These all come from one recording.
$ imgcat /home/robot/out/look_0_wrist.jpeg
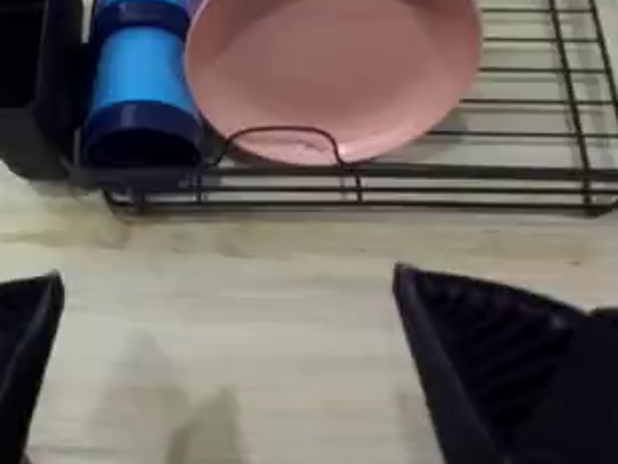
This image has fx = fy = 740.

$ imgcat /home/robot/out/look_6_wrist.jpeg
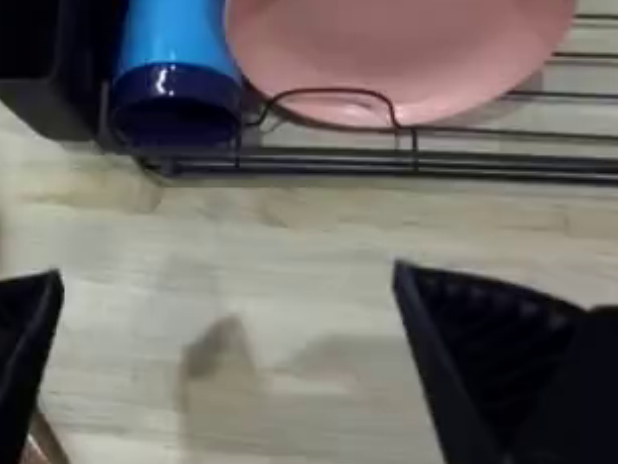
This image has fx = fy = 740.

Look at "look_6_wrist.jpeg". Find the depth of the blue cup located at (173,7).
40.0 cm
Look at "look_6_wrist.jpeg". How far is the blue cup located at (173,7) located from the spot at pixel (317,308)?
19.8 cm
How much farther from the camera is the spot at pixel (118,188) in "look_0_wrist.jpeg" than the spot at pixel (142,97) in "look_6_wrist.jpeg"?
10.6 cm
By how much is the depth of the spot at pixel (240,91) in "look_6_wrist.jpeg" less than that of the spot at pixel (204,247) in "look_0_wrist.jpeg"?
9.7 cm
